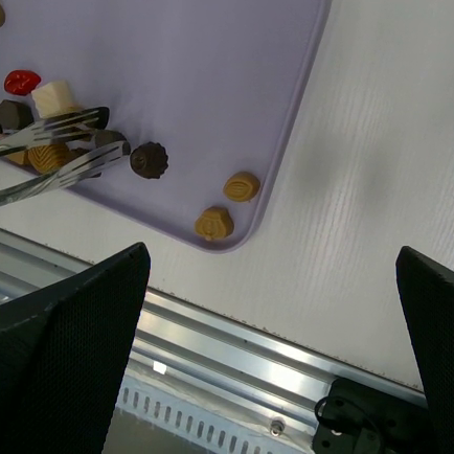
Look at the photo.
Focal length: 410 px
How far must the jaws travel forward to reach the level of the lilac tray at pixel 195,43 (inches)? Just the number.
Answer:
7.7
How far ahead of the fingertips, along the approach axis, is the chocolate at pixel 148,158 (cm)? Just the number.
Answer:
13.9
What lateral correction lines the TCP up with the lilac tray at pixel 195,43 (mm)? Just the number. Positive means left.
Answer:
59
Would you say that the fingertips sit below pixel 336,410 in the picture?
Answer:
no
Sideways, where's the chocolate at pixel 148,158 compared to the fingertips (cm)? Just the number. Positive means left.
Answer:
9.6
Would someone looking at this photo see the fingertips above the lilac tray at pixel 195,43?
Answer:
no
